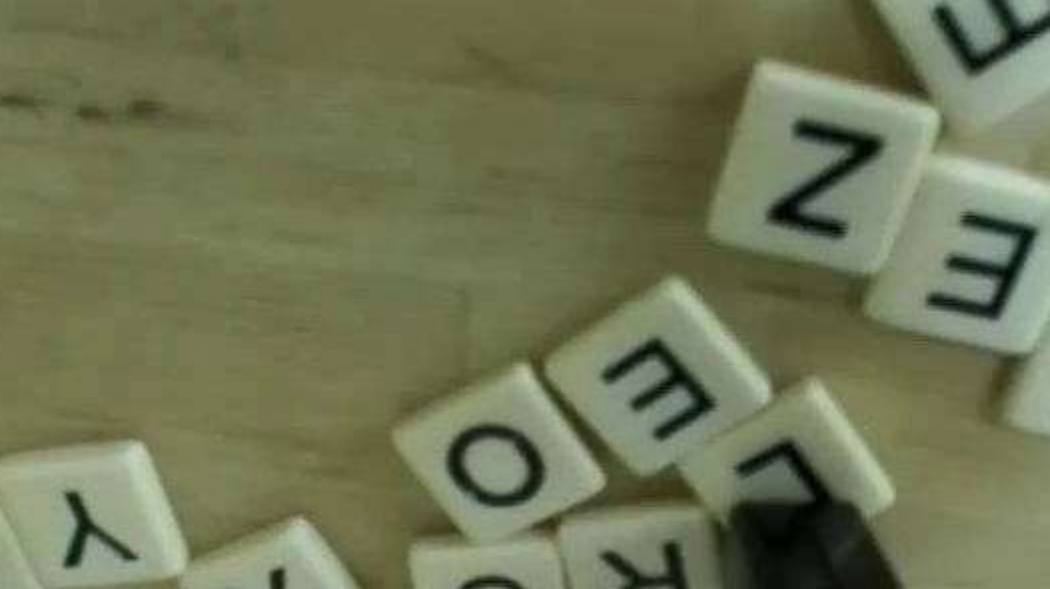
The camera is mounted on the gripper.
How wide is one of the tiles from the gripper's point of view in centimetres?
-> 1.9 cm.
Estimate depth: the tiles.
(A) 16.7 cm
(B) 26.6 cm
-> (A) 16.7 cm
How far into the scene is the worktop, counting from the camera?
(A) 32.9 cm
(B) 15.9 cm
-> (B) 15.9 cm
